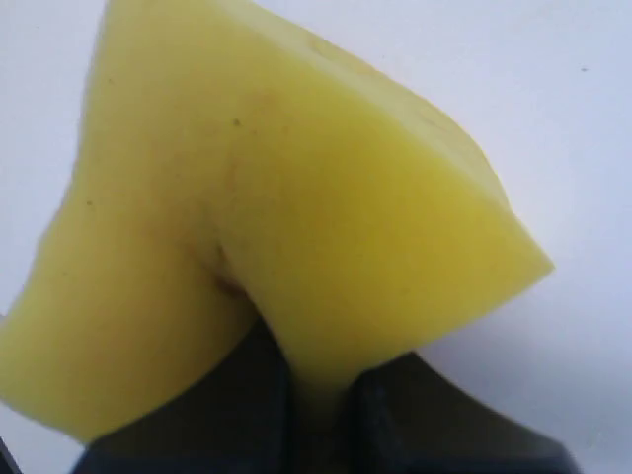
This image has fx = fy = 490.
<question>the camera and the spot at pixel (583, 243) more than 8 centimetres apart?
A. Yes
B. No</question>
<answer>A.</answer>
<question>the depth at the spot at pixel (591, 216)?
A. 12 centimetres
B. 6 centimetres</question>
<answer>A.</answer>
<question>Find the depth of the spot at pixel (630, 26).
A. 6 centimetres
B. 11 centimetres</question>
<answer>B.</answer>
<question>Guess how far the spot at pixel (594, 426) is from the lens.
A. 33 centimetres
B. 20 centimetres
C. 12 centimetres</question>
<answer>C.</answer>
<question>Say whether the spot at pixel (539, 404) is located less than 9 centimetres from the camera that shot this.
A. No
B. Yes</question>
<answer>A.</answer>
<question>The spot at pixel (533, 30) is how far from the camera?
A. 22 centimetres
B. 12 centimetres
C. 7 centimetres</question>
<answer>B.</answer>
